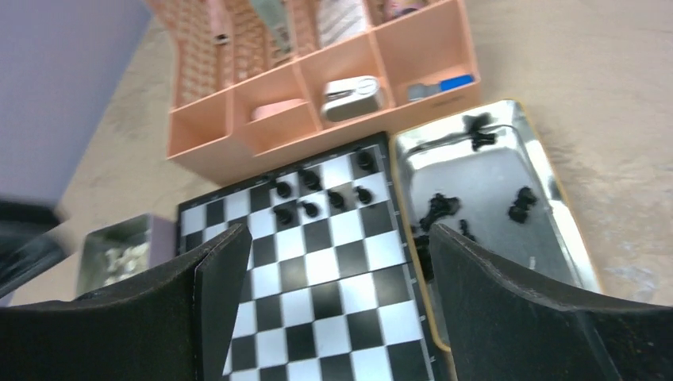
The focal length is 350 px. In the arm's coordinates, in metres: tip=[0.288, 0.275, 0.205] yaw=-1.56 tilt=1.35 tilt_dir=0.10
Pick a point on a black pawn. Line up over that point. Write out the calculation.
Black pawn: pixel (363, 194)
Going straight down, the gripper lands at: (418, 292)
Offset right in the image ~ -0.044 m
Offset up in the image ~ 0.095 m
Image right, in the arm's axes = (cos(yaw), sin(yaw)) = (cos(-1.56), sin(-1.56)) = (0.011, -1.000)
Image up, in the arm's axes = (-sin(yaw), cos(yaw)) = (1.000, 0.011)
Move = offset right * image right + offset up * image up = -0.044 * (0.011, -1.000) + 0.095 * (1.000, 0.011) = (0.095, 0.045) m
Goal = tip + move = (0.288, 0.275) + (0.095, 0.045) = (0.383, 0.320) m
Distance to move = sqrt(0.095**2 + 0.045**2) = 0.105 m
Lined up already (within 0.02 m)? 0.105 >= 0.02, so no
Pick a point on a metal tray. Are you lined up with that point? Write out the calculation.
Metal tray: pixel (482, 176)
Going straight down, the gripper lands at: (418, 292)
Offset right in the image ~ 0.068 m
Offset up in the image ~ 0.103 m
Image right, in the arm's axes = (cos(yaw), sin(yaw)) = (cos(-1.56), sin(-1.56)) = (0.011, -1.000)
Image up, in the arm's axes = (-sin(yaw), cos(yaw)) = (1.000, 0.011)
Move = offset right * image right + offset up * image up = 0.068 * (0.011, -1.000) + 0.103 * (1.000, 0.011) = (0.104, -0.067) m
Goal = tip + move = (0.288, 0.275) + (0.104, -0.067) = (0.392, 0.208) m
Distance to move = sqrt(0.104**2 + (-0.067)**2) = 0.124 m
Lined up (within 0.02 m)? 0.124 >= 0.02, so no
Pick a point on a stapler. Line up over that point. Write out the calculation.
Stapler: pixel (354, 94)
Going straight down, the gripper lands at: (418, 292)
Offset right in the image ~ -0.038 m
Offset up in the image ~ 0.189 m
Image right, in the arm's axes = (cos(yaw), sin(yaw)) = (cos(-1.56), sin(-1.56)) = (0.011, -1.000)
Image up, in the arm's axes = (-sin(yaw), cos(yaw)) = (1.000, 0.011)
Move = offset right * image right + offset up * image up = -0.038 * (0.011, -1.000) + 0.189 * (1.000, 0.011) = (0.189, 0.040) m
Goal = tip + move = (0.288, 0.275) + (0.189, 0.040) = (0.477, 0.315) m
Distance to move = sqrt(0.189**2 + 0.040**2) = 0.193 m
Lined up already (within 0.02 m)? 0.193 >= 0.02, so no
